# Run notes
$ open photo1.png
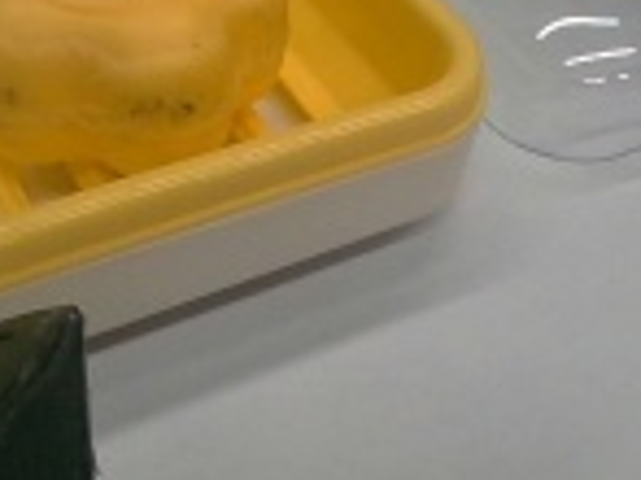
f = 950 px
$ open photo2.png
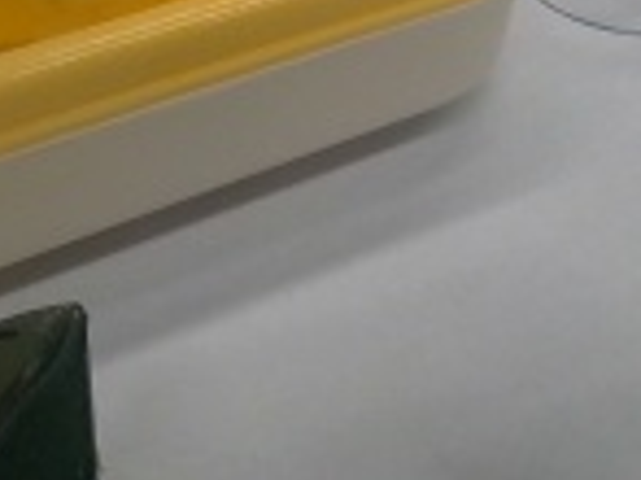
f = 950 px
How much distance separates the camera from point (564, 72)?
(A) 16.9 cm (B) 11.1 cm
A

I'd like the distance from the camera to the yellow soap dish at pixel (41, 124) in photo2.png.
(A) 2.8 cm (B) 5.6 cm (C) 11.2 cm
C

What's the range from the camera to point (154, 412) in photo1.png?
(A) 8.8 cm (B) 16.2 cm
B

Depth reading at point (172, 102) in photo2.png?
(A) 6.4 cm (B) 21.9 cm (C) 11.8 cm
C

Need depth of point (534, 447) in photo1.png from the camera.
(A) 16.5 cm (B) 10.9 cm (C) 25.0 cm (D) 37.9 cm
A

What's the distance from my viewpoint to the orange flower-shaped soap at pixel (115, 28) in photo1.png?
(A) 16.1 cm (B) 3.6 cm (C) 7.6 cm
A

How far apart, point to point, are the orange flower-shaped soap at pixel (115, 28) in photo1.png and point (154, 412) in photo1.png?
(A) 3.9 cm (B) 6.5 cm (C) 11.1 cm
B

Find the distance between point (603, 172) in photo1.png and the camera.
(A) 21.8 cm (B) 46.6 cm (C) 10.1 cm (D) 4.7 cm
A

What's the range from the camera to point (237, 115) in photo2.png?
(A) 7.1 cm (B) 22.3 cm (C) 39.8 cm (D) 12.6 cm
D

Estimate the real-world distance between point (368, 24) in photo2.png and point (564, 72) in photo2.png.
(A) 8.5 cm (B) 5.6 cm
B

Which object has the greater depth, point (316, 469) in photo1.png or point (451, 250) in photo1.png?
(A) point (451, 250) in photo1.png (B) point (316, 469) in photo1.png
A

